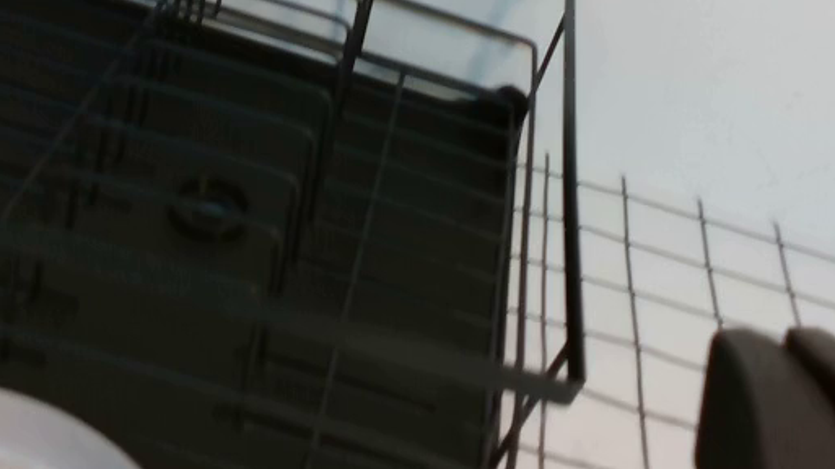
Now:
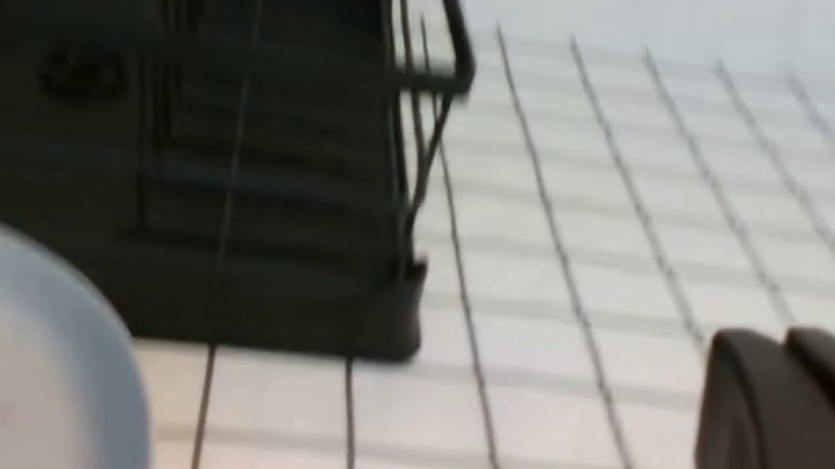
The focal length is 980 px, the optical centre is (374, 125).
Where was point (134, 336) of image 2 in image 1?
out of view
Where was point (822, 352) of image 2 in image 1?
on the gripper
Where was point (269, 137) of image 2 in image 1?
[372, 302]
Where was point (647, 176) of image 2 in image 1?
hidden
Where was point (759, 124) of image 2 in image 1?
out of view
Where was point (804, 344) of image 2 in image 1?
on the gripper
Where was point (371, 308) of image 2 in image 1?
out of view
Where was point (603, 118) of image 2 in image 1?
[718, 312]
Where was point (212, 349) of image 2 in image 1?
out of view
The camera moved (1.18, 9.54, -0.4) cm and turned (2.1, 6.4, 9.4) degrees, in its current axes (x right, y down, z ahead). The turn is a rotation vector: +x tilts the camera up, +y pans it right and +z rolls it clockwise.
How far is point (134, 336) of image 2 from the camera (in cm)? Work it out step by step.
Match in image 1: out of view, so can't triangulate
Estimated depth ≈ 34.0 cm
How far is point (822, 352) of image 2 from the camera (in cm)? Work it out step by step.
Match in image 1: it moves with the camera, so can't triangulate
Estimated depth ≈ 10.5 cm
